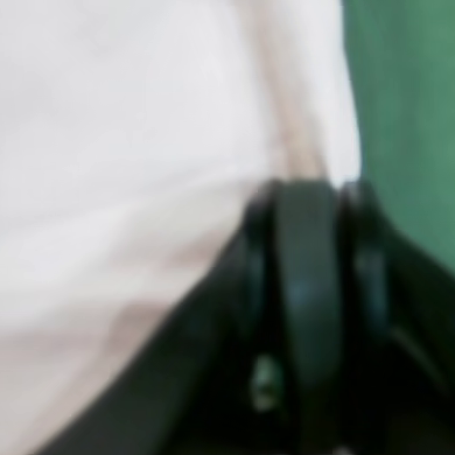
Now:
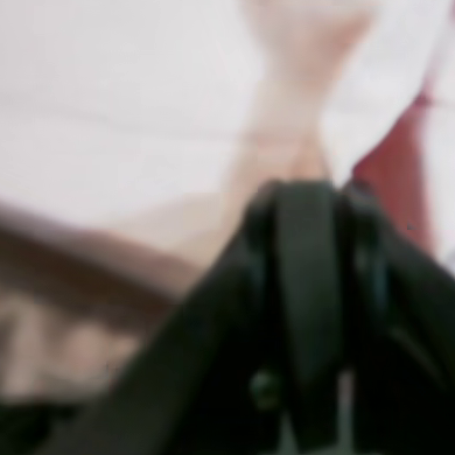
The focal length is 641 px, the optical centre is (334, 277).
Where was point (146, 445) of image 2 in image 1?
on the gripper
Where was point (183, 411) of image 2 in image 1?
on the gripper
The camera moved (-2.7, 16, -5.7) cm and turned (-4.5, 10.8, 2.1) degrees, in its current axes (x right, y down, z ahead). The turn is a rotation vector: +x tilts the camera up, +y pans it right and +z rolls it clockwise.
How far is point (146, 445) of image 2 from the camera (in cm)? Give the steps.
Match in image 1: it moves with the camera, so can't triangulate
Depth by eye: about 6.5 cm
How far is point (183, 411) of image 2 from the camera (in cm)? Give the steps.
Match in image 1: it moves with the camera, so can't triangulate
Depth by eye: about 7.0 cm
